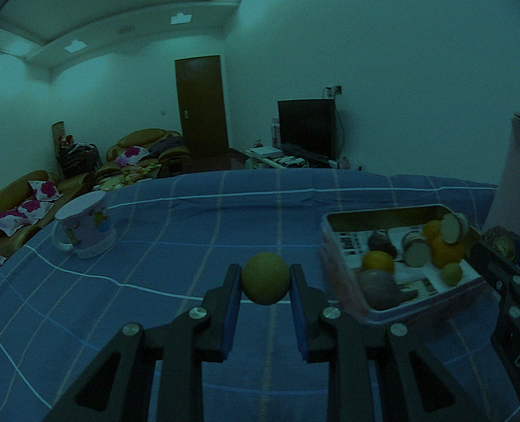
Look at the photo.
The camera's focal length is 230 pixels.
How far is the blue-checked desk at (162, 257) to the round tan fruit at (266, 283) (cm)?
Close to 22.0 cm.
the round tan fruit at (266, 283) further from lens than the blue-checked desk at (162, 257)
no
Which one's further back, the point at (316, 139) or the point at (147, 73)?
It's the point at (147, 73).
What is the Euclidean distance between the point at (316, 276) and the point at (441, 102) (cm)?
approx 117.3 cm
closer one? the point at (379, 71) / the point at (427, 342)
The point at (427, 342), it seems.
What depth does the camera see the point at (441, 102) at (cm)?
The depth is 74.2 cm.
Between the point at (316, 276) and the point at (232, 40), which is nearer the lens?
The point at (316, 276) is the nearer one.
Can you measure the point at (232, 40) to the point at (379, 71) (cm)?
roughly 318.1 cm
